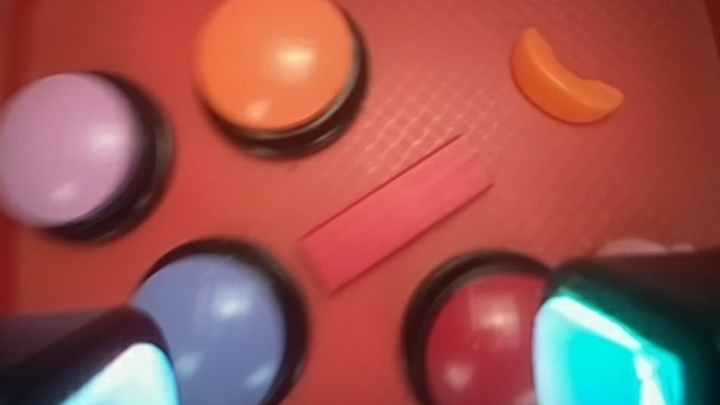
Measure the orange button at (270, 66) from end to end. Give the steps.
True size ≈ 7.5 cm
Edge pixels: (219, 118), (333, 3)
Size in the image = √((333 - 219)² + (118 - 3)²) = 162 px
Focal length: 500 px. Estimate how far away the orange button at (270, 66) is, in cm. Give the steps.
Depth = focal length · true size / size in the image = 500 · 7.5 / 162 = 23.1 cm
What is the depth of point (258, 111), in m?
0.220
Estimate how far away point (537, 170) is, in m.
0.251
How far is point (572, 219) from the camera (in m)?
0.245
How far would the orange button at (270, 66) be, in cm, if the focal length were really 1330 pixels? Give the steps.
Depth = focal length · true size / size in the image = 1330 · 7.5 / 162 = 61.6 cm
